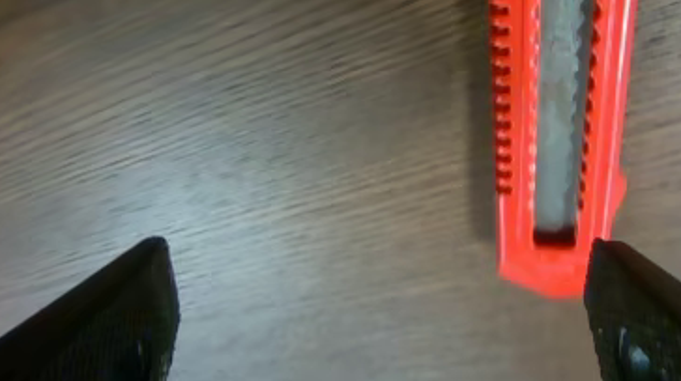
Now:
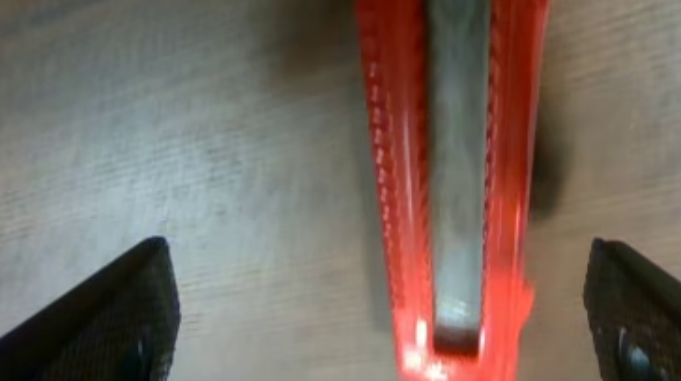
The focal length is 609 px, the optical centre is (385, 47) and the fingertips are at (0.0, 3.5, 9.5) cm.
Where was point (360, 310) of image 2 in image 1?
[460, 219]
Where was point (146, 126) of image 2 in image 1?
[275, 40]
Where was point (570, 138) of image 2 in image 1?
[660, 26]
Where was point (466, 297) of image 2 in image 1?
[565, 185]
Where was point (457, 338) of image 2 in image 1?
[555, 229]
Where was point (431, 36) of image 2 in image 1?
out of view
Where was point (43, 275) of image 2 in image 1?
[163, 201]
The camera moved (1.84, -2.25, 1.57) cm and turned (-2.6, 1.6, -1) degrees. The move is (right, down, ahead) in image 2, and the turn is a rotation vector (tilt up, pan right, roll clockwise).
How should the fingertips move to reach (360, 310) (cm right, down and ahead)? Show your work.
Same point in image 1: (460, 219)
Lens distortion: small
Corrected for the turn = (460, 219) rotated by (2.6, -1.6, 1) degrees = (439, 190)
Shift in y = 190 − 310 = -120 px
Pixels from centre = 190 − 47 = 143 px
Depth = (focal length × move down − pixels from centre × move ahead) / shift = (609 × (-2.25) − 143 × 1.57) / (-120) = (-1370.25 − 224.51) / (-120) = -1594.76 / (-120) = 13.3 cm
Right of the camera = (x − centre x) × depth / focal length = (360 − 385) × 13.3 / 609 = -0.5 cm
Down from the camera = (y − centre y) × depth / focal length = (310 − 47) × 13.3 / 609 = 5.7 cm
From the fingertips = (right, down, depth) − fingertips = (-0.5, 5.7, 13.3) − (0.0, 3.5, 9.5) = (-0.5, 2.2, 3.8) cm
Between the fingers? no
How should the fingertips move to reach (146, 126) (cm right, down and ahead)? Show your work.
Same point in image 1: (275, 40)
Lens distortion: small
Corrected for the turn = (275, 40) rotated by (2.6, -1.6, 1) degrees = (258, 10)
Shift in y = 10 − 126 = -116 px
Pixels from centre = 10 − 47 = -37 px
Depth = (focal length × move down − pixels from centre × move ahead) / shift = (609 × (-2.25) − (-37) × 1.57) / (-116) = (-1370.25 − (-58.09)) / (-116) = -1312.16 / (-116) = 11.3 cm
Right of the camera = (x − centre x) × depth / focal length = (146 − 385) × 11.3 / 609 = -4.4 cm
Down from the camera = (y − centre y) × depth / focal length = (126 − 47) × 11.3 / 609 = 1.5 cm
From the fingertips = (right, down, depth) − fingertips = (-4.4, 1.5, 11.3) − (0.0, 3.5, 9.5) = (-4.4, -2.0, 1.8) cm
Between the fingers? no
